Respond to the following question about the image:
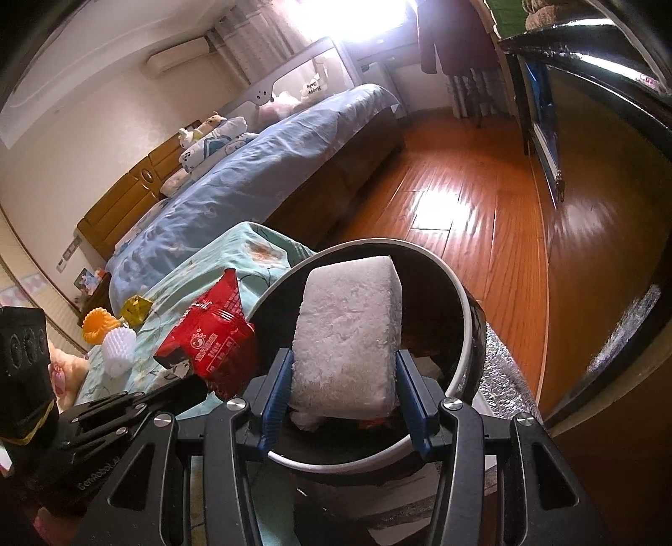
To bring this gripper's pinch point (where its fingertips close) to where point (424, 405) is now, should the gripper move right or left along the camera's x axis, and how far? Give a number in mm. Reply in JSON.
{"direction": "right", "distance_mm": 26}

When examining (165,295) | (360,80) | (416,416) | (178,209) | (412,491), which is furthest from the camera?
(360,80)

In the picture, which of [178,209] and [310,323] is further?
[178,209]

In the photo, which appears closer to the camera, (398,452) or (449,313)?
(398,452)

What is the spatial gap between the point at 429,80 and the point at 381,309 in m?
2.414

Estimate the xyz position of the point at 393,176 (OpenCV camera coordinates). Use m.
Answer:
(0.273, -0.583, 1.247)

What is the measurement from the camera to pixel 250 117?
5.919 ft

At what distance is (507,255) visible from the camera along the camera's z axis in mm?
669

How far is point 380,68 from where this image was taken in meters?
1.495

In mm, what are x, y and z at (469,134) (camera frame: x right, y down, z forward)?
(822, -988, 1297)

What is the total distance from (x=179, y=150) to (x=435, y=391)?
9.451 feet

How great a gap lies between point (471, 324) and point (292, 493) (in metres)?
0.177

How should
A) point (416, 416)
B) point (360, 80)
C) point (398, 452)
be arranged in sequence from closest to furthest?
1. point (416, 416)
2. point (398, 452)
3. point (360, 80)

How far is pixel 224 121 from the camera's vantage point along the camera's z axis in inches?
56.26

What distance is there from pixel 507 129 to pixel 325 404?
74.87 inches

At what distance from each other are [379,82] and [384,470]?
228.5 cm

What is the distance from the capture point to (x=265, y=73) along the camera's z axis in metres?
2.009

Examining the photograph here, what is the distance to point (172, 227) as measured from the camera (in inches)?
22.71

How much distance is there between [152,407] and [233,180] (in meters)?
0.705

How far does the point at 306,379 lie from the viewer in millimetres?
104

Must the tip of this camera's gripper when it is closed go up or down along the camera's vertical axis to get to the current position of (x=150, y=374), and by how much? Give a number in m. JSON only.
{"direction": "down", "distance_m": 0.062}

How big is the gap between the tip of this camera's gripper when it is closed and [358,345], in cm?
2.9

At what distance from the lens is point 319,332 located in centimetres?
11.3

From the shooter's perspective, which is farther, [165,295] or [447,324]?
[165,295]

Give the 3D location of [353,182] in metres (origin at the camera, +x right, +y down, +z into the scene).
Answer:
(0.056, -0.493, 1.134)

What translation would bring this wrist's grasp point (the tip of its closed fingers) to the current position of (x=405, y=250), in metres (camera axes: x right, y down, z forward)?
(0.052, -0.068, 0.079)

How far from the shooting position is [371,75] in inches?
59.80
